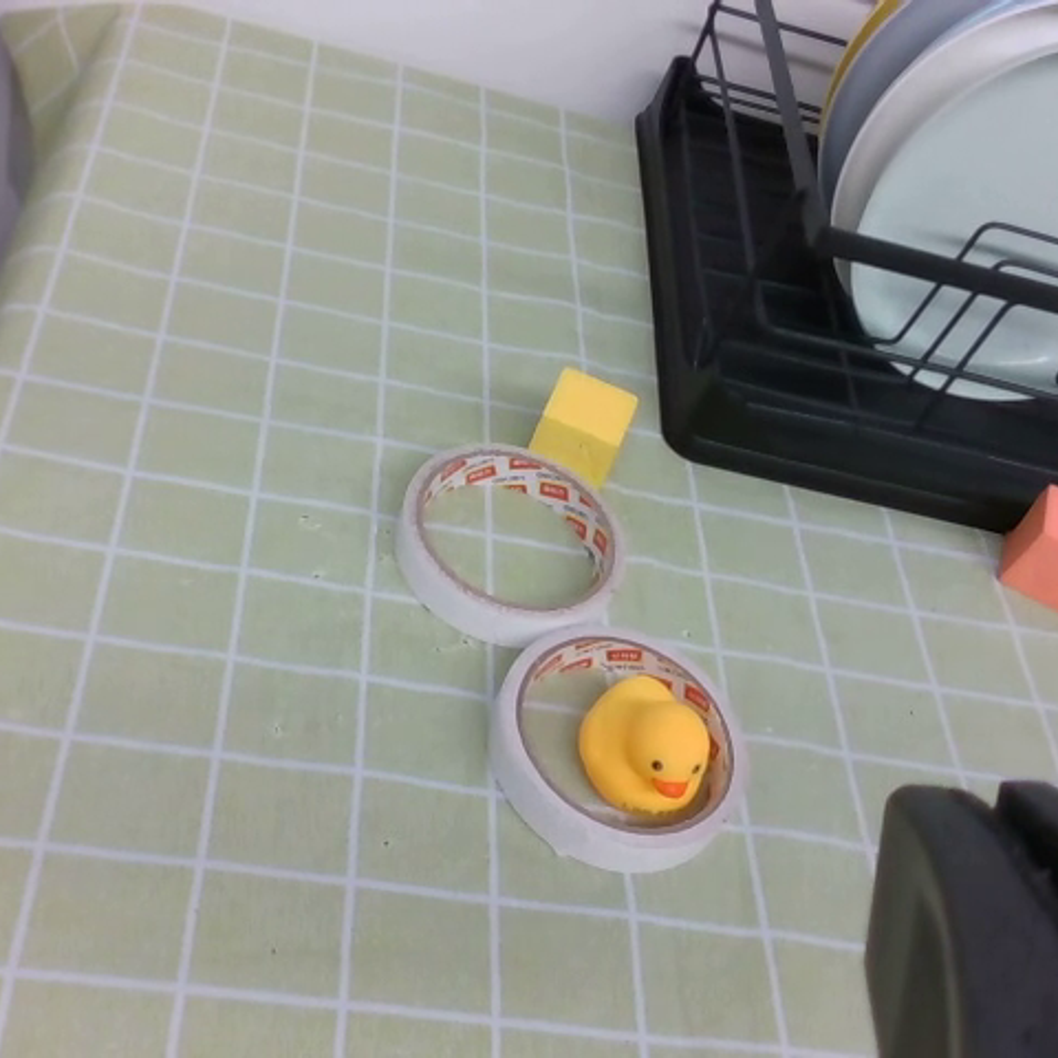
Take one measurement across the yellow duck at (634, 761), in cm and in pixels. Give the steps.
Real size ≈ 4.4 cm
Opposite edges: (604, 799), (682, 703)
Size in pixels = √((682 − 604)² + (799 − 703)²) = 124 px
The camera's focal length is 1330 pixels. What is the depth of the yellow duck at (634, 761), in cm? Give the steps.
Distance from the camera = focal length × real size / size in pixels = 1330 × 4.4 / 124 = 47.2 cm
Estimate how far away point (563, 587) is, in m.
0.55
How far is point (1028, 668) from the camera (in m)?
0.58
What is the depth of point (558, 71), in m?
0.81
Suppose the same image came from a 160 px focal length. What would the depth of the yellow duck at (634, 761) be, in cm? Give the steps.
Distance from the camera = focal length × real size / size in pixels = 160 × 4.4 / 124 = 5.7 cm
